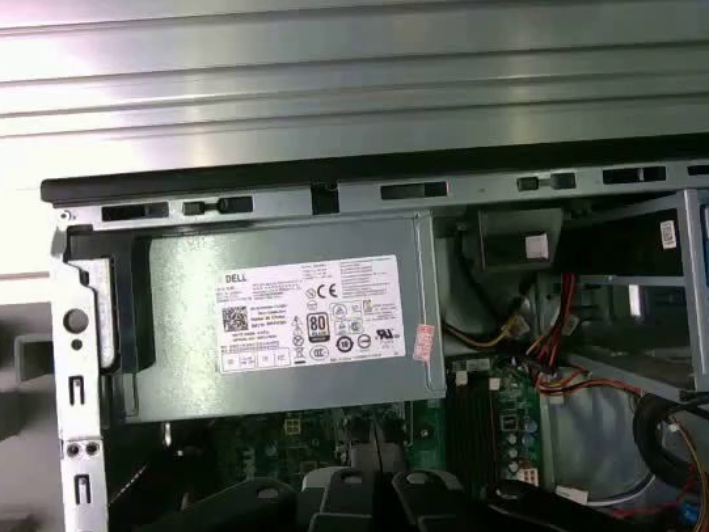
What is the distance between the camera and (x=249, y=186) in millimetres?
203

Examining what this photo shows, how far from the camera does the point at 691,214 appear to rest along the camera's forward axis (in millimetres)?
214

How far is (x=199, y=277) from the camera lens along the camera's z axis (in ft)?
0.696

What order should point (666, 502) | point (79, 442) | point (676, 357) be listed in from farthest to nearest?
point (666, 502) > point (676, 357) > point (79, 442)

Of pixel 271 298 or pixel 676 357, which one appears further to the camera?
pixel 676 357

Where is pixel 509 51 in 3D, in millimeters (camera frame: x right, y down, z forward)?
(114, -158, 380)

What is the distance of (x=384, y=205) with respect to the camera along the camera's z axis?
20.8cm

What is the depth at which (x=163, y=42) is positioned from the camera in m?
0.368

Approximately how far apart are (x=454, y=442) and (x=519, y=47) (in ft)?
0.939

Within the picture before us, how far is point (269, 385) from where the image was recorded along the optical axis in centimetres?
21.4

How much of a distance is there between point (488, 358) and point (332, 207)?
20.1cm

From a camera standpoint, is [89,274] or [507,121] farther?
[507,121]

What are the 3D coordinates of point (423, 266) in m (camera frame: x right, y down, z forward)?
(0.029, 0.000, 0.217)

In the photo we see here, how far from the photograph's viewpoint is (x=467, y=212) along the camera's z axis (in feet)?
0.734

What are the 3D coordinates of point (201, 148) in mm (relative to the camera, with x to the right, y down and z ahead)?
(-110, -84, 368)

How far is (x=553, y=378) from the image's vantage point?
0.359m

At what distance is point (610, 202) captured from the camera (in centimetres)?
28.1

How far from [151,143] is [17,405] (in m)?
0.206

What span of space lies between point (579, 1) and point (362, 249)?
0.988 feet

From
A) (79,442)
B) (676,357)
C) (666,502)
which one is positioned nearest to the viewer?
(79,442)

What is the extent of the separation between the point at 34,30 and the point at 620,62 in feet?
1.411

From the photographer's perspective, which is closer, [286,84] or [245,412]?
[245,412]

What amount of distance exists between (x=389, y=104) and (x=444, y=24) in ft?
0.238
